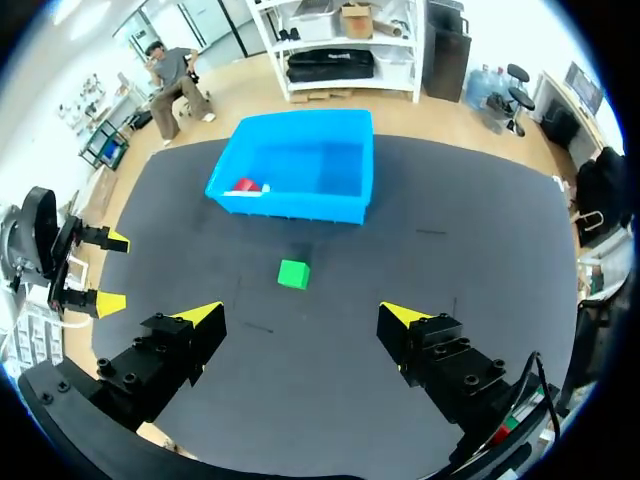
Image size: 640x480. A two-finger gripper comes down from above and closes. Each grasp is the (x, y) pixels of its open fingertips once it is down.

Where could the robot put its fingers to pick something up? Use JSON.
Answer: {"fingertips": [[225, 220], [264, 189]]}

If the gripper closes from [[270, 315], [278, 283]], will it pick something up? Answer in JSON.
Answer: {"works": false, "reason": "finger_hits_object"}

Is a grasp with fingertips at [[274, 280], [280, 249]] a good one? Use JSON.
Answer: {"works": false, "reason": "slips"}

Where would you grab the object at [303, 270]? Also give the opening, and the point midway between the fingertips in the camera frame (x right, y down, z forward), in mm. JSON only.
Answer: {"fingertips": [[277, 273], [316, 279]], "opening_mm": 53, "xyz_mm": [-16, 56, 271]}

